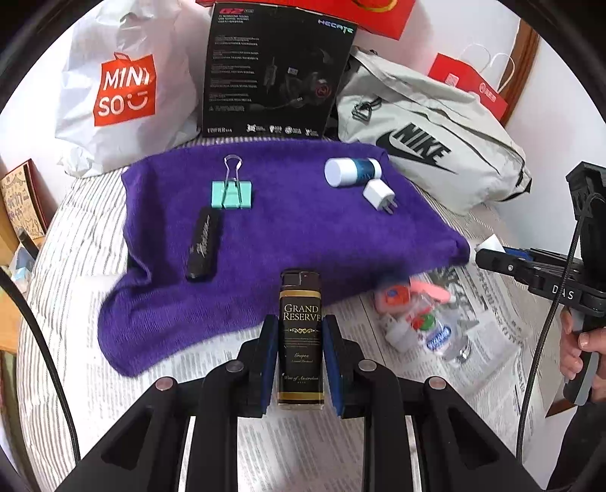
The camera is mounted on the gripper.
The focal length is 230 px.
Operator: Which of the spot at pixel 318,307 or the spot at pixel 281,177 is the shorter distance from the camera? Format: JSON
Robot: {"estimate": "spot at pixel 318,307"}
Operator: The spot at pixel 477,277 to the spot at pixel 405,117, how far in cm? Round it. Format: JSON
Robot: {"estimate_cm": 27}
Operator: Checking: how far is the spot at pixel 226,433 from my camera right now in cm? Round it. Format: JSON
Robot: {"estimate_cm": 5}
